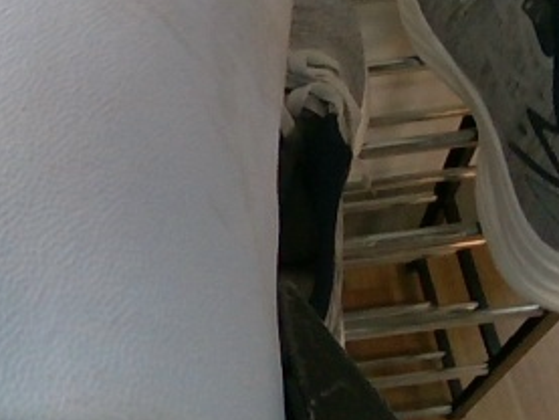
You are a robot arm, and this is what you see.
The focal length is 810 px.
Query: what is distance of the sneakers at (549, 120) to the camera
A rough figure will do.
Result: 37 centimeters
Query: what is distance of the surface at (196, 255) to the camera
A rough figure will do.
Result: 7 centimeters
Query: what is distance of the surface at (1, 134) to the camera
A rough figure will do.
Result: 6 centimeters
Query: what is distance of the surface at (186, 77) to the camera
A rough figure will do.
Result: 8 centimeters
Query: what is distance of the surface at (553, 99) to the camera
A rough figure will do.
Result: 37 centimeters
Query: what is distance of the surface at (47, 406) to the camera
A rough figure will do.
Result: 6 centimeters
